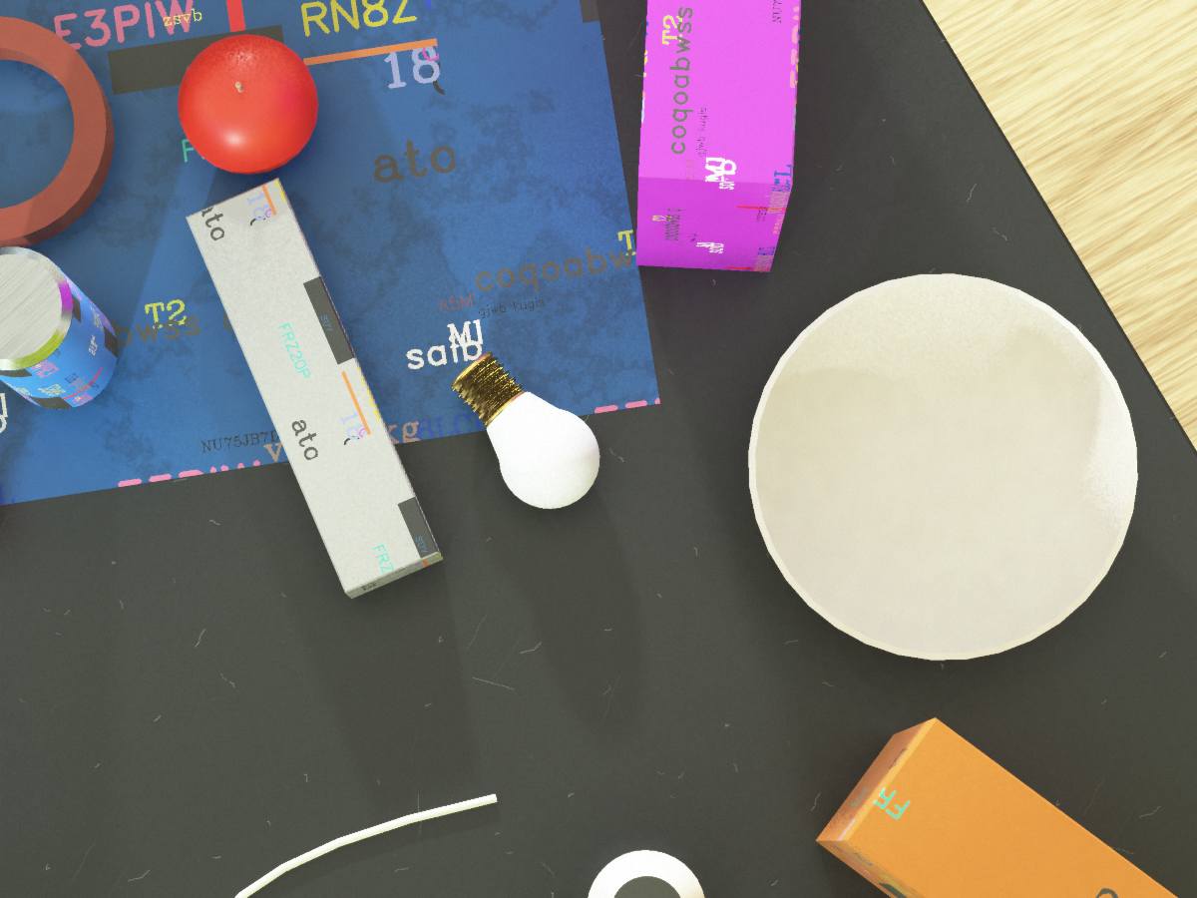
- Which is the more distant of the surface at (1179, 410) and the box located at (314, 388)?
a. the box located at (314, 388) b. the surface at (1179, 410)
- b
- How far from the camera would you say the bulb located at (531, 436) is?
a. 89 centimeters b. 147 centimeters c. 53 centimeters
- b
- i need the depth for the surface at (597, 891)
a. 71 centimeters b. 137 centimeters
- b
